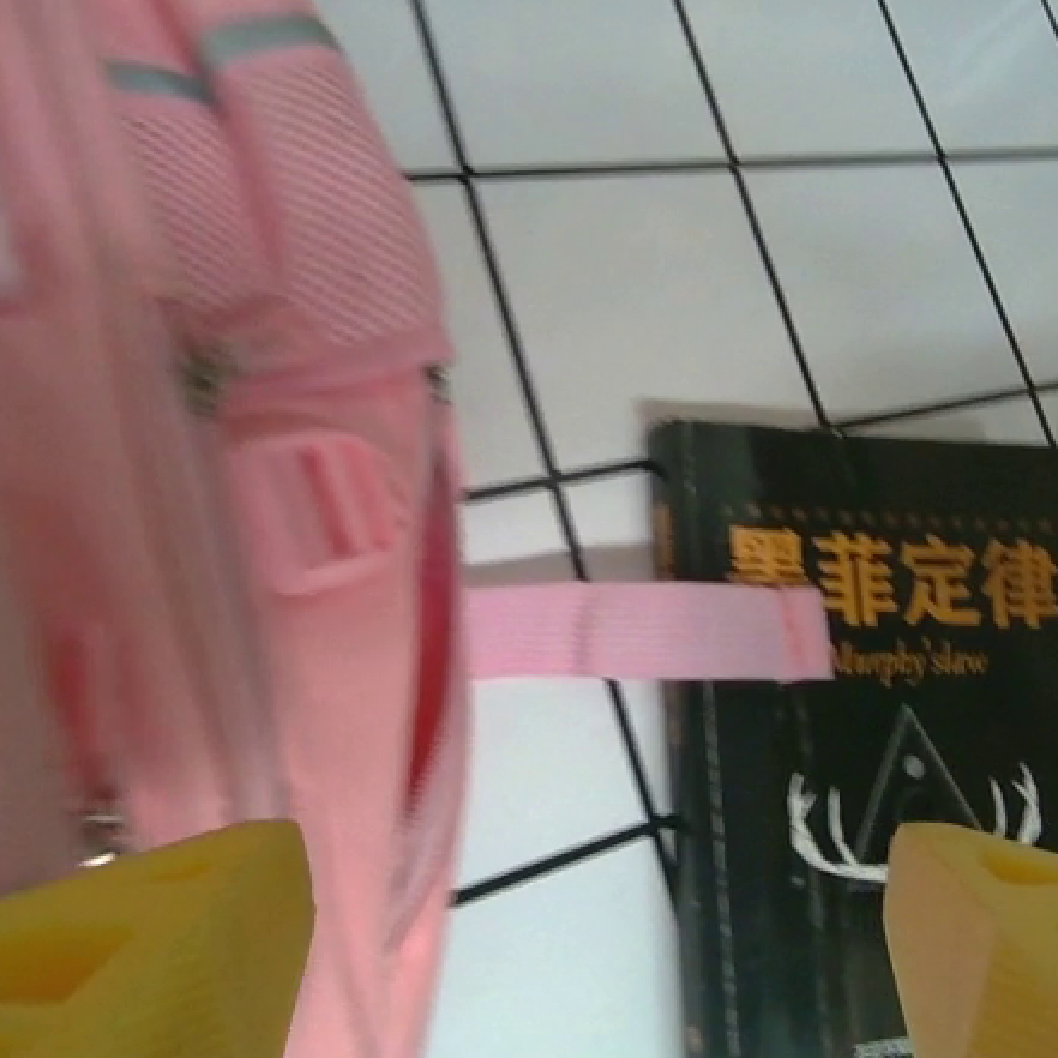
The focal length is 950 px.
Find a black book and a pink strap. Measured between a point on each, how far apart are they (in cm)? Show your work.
Black book: at (960, 713), depth ≈ 28.4 cm
Pink strap: at (668, 629), depth ≈ 25.7 cm
Offset in the image plane ≈ 9.5 cm
Depth offset = 28.4 - 25.7 = 2.7 cm
Total distance = sqrt(offset in the image plane^2 + depth offset^2) = sqrt(9.5^2 + 2.7^2) = 9.9 cm
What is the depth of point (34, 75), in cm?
18.4
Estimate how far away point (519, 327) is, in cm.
28.4
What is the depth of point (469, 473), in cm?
26.5
